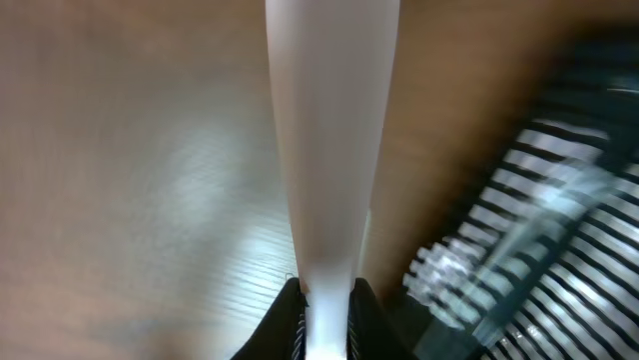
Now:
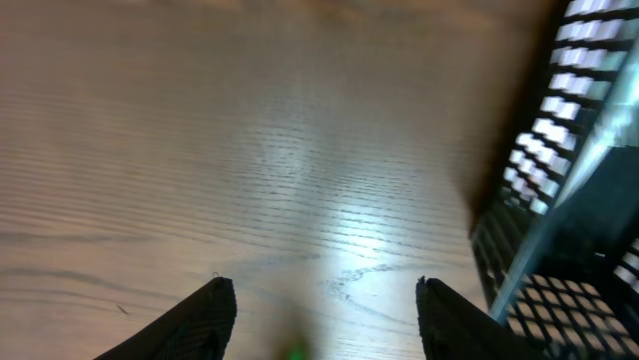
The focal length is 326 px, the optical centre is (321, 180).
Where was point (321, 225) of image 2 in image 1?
[224, 292]
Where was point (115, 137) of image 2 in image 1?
[3, 172]
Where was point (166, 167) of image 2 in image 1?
[62, 213]
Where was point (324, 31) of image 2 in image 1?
[260, 122]
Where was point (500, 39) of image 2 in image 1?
[405, 161]
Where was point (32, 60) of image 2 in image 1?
out of view
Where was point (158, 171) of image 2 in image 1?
[50, 216]
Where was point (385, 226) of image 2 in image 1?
hidden
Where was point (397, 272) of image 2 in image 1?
hidden
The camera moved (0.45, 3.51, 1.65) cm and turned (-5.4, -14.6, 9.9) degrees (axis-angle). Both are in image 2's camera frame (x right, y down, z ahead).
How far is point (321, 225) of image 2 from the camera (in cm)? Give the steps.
In image 1: (224, 292)
Lens distortion: small
Without the rotation = (224, 292) rotated by (5.4, 14.6, -9.9) degrees = (328, 263)
Disparity in y = 263 - 225 = 38 px
Pixels from centre = 263 - 180 = 83 px
Depth = (focal length · move down - pixels from centre · move ahead) / disparity = (326 · 3.51 - 83 · 1.65) / 38 = (1144.26 - 136.95) / 38 = 1007.31 / 38 = 26.5 cm
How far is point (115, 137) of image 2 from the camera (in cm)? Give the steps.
In image 1: (3, 172)
Lens distortion: small
Without the rotation = (3, 172) rotated by (5.4, 14.6, -9.9) degrees = (135, 184)
Disparity in y = 184 - 137 = 47 px
Pixels from centre = 184 - 180 = 4 px
Depth = (focal length · move down - pixels from centre · move ahead) / disparity = (326 · 3.51 - 4 · 1.65) / 47 = (1144.26 - 6.6) / 47 = 1137.66 / 47 = 24.2 cm
